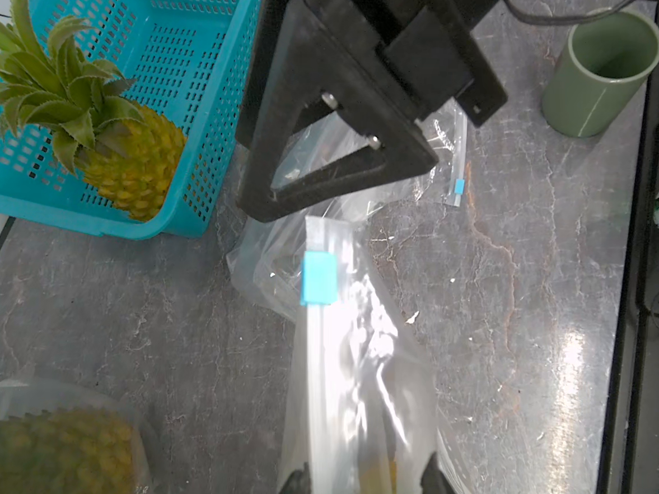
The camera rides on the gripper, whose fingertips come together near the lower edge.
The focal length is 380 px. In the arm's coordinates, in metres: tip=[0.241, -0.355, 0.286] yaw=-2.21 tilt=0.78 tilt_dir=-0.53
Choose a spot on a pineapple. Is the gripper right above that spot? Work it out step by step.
Pineapple: at (116, 144)
Where the gripper would land: (364, 484)
Error right in the image ≈ -0.221 m
Error up in the image ≈ 0.208 m
Image right, in the arm's axes = (cos(yaw), sin(yaw)) = (cos(-2.21), sin(-2.21)) = (-0.597, -0.803)
Image up, in the arm's axes = (-sin(yaw), cos(yaw)) = (0.803, -0.597)
Move = error right × image right + error up × image up = -0.221 × (-0.597, -0.803) + 0.208 × (0.803, -0.597) = (0.299, 0.053) m
Goal = tip + move = (0.241, -0.355) + (0.299, 0.053) = (0.540, -0.302) m
Distance to move = √(0.299² + 0.053²) = 0.304 m
Lined up (within 0.02 m)? 0.304 ≥ 0.02, so no
